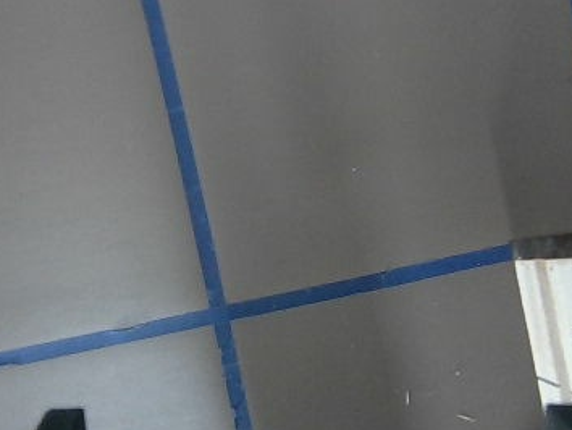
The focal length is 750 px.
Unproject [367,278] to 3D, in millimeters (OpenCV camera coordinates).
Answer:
(47, 37, 435)

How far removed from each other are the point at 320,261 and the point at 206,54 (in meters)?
0.137

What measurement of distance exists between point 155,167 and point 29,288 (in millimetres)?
99

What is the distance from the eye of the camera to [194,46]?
17.02 inches

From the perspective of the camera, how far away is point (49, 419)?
12.9cm

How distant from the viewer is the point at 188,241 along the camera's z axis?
1.404 feet

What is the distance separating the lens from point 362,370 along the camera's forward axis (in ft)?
1.425

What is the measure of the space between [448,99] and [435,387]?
168 millimetres

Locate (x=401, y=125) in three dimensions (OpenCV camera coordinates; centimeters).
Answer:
(6.7, -5.2, 44.0)

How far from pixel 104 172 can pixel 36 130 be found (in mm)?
45

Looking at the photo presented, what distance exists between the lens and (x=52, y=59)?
425 millimetres

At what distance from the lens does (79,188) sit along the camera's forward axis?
424mm

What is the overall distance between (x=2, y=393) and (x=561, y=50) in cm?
37.9

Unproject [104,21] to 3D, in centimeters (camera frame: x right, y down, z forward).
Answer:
(-10.5, -11.1, 42.8)

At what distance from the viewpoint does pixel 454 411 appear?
1.437 ft

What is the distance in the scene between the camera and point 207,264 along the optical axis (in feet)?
1.405

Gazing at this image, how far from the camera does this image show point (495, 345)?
0.440 metres

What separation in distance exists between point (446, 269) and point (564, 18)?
0.163 m
